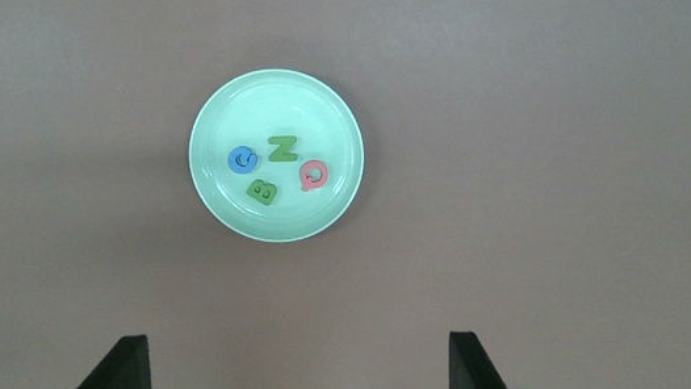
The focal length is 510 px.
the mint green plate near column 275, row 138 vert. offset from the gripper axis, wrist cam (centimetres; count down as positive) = -3.1
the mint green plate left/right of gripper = left
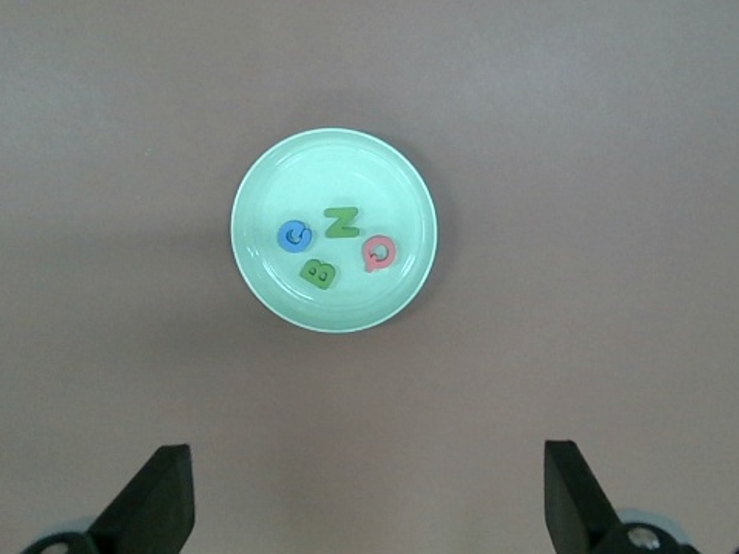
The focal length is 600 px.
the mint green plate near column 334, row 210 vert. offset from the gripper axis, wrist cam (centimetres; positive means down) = -3.4
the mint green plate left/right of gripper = left
